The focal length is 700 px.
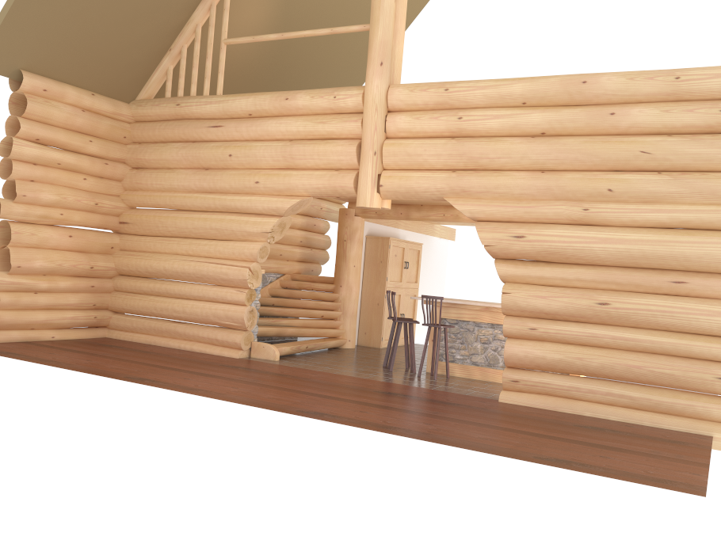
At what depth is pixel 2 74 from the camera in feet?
36.3

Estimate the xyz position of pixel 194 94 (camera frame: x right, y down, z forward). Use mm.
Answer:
(-2998, -3169, 12702)

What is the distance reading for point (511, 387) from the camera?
9588 millimetres

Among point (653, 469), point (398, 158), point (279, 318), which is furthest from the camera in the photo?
point (279, 318)

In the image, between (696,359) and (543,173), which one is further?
(543,173)

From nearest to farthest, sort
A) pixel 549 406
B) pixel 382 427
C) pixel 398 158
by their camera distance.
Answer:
pixel 382 427
pixel 549 406
pixel 398 158

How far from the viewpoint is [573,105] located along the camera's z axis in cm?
956

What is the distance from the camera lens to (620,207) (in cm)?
906

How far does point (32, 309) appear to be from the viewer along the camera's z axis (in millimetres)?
11750

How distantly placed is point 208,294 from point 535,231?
5678 mm

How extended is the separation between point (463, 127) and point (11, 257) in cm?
738

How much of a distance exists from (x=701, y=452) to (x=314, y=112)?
291 inches

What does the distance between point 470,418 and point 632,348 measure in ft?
7.86

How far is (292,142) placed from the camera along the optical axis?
37.7 ft

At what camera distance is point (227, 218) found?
39.6ft

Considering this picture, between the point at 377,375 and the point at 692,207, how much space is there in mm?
5112

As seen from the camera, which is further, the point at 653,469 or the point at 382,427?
the point at 382,427

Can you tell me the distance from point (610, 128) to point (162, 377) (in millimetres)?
6750

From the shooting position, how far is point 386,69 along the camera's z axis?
10676 millimetres

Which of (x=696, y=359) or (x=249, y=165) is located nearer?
(x=696, y=359)

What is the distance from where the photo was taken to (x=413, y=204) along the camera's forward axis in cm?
1406

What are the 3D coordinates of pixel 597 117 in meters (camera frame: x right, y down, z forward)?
(3.11, -2.00, 9.25)

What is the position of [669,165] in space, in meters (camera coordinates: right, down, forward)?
(3.87, -1.31, 8.84)
